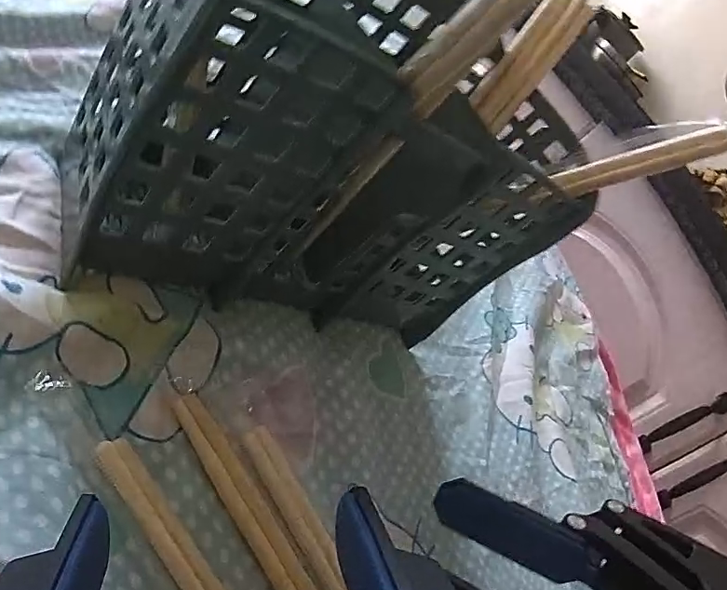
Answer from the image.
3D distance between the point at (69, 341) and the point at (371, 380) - 12.7 centimeters
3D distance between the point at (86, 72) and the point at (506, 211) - 19.1 centimeters
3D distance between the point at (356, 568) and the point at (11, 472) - 8.7 centimeters
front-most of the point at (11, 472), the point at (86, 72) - the point at (11, 472)
